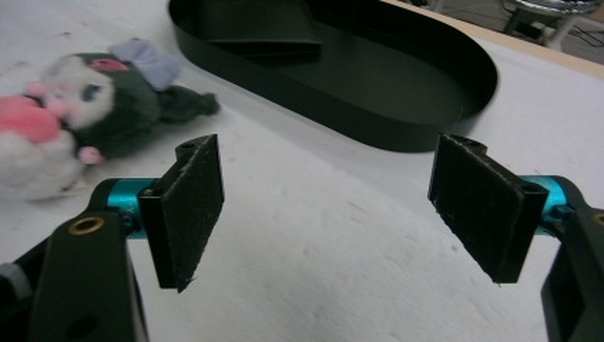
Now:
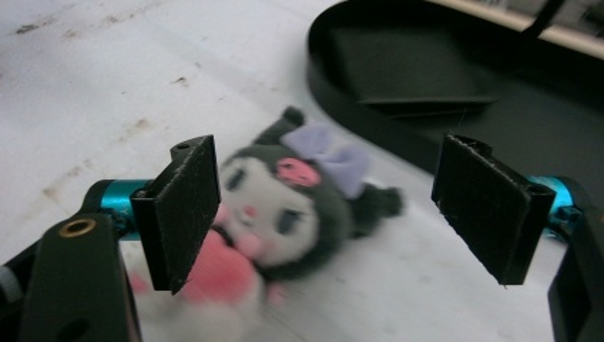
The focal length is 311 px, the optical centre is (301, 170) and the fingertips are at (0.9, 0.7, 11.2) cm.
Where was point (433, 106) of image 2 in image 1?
[275, 47]
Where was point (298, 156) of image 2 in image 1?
[116, 58]
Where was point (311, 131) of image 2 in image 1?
[135, 45]
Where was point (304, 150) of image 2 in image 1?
[123, 55]
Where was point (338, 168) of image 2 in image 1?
[148, 68]
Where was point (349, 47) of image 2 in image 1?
[214, 7]
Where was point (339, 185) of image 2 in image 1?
[148, 79]
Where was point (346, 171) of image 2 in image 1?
[155, 70]
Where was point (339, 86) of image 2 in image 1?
[199, 35]
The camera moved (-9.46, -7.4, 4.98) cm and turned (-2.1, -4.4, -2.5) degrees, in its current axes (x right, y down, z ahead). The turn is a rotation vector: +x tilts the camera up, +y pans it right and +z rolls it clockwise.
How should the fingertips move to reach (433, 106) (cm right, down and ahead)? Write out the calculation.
In image 1: (275, 47)
Lens distortion: small
With the camera's turn undone = (275, 47) rotated by (2.1, 4.4, 2.5) degrees = (304, 33)
Shift in x = 304 - 433 = -129 px
Pixels from centre = 304 - 301 = 3 px
Depth = (focal length · move right - pixels from centre · move ahead) / shift = (311 · (-9.46) - 3 · 4.98) / (-129) = (-2942.06 - 14.94) / (-129) = -2957 / (-129) = 22.9 cm
Right of the camera = (x - centre x) · depth / focal length = (433 - 301) · 22.9 / 311 = 9.7 cm
Down from the camera = (y - centre y) · depth / focal length = (106 - 170) · 22.9 / 311 = -4.7 cm
From the fingertips = (right, down, depth) - fingertips = (9.7, -4.7, 22.9) - (0.9, 0.7, 11.2) = (8.8, -5.4, 11.7) cm
Would closing now pinch that exact spot? no
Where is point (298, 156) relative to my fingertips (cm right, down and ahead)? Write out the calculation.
In image 1: (116, 58)
Lens distortion: small
With the camera's turn undone = (116, 58) rotated by (2.1, 4.4, 2.5) degrees = (150, 43)
Shift in x = 150 - 298 = -148 px
Pixels from centre = 150 - 301 = -151 px
Depth = (focal length · move right - pixels from centre · move ahead) / shift = (311 · (-9.46) - (-151) · 4.98) / (-148) = (-2942.06 - (-751.98)) / (-148) = -2190.08 / (-148) = 14.8 cm
Right of the camera = (x - centre x) · depth / focal length = (298 - 301) · 14.8 / 311 = -0.1 cm
Down from the camera = (y - centre y) · depth / focal length = (156 - 170) · 14.8 / 311 = -0.7 cm
From the fingertips = (right, down, depth) - fingertips = (-0.1, -0.7, 14.8) - (0.9, 0.7, 11.2) = (-1.0, -1.4, 3.6) cm
Would closing now pinch that exact spot? no
